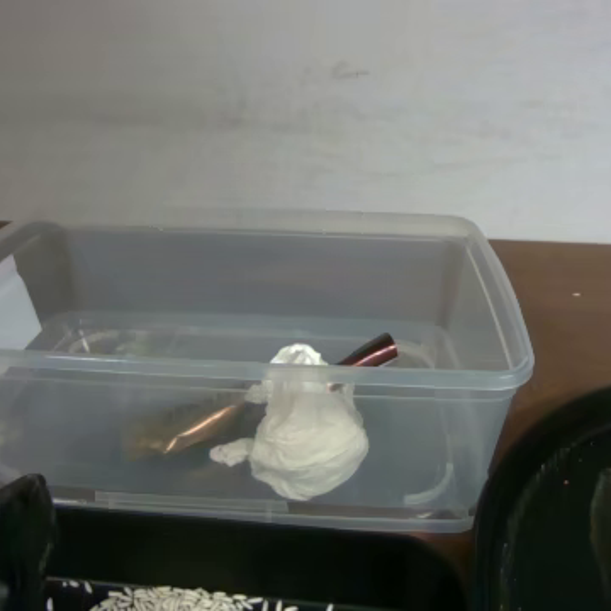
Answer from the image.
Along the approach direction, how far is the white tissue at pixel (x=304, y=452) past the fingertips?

approximately 14.5 cm

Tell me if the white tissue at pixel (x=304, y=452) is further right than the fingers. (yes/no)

no

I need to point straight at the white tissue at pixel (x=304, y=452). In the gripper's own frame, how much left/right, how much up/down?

1.1 cm to the left, then 11.4 cm down

